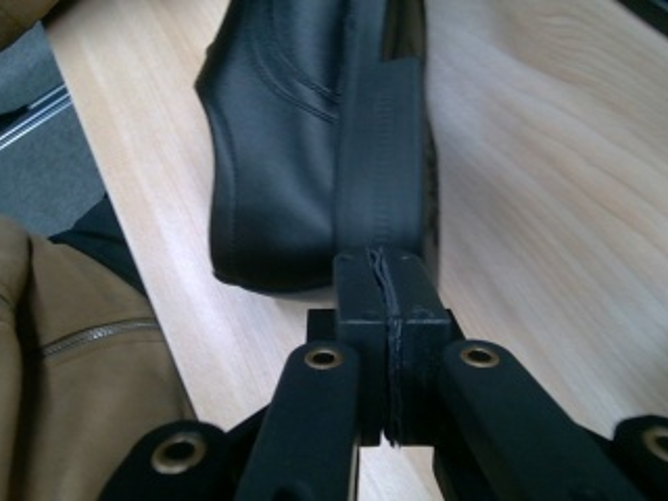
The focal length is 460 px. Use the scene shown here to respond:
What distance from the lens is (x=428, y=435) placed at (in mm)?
81

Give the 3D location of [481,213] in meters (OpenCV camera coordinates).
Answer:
(0.074, -0.018, 0.229)

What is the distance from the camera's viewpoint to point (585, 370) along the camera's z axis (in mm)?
196

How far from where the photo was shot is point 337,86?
175 millimetres

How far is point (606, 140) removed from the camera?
22.4 centimetres

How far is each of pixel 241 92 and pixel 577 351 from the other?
18.3 cm

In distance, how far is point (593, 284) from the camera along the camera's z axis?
20.5 cm

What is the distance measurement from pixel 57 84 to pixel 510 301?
4.861 ft

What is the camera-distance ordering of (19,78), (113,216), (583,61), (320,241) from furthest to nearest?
(19,78) → (113,216) → (583,61) → (320,241)

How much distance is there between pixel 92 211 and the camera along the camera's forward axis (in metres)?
0.38

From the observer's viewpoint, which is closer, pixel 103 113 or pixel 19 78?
pixel 103 113

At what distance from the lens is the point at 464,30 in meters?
0.27

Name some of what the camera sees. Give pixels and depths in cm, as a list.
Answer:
- tan sleeve (9, 345): 22.1 cm

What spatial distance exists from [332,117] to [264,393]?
0.14 meters

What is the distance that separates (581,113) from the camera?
0.760 ft

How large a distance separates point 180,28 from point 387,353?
0.33m

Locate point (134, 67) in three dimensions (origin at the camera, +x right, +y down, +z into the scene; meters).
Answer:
(-0.144, -0.132, 0.326)

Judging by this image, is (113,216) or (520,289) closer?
(520,289)
